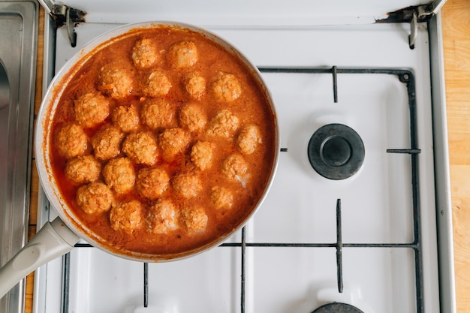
the meatball seen at <94, 197> z distance from camera (millimetres) = 769
d(the spot at pixel <444, 148>, the round burner cap seen at <335, 151>) (millimetres) = 137
the spot at pixel <182, 68> to the meatball seen at <94, 197> straight line (millimetres) = 183
the round burner cap seen at <335, 151> z-depth (millimetres) = 834
depth to the spot at pixel <203, 153> (millimetres) = 770
range to the spot at pixel <444, 148> (millimetres) = 840
the spot at pixel <377, 121> distance to camera (millimetres) = 864
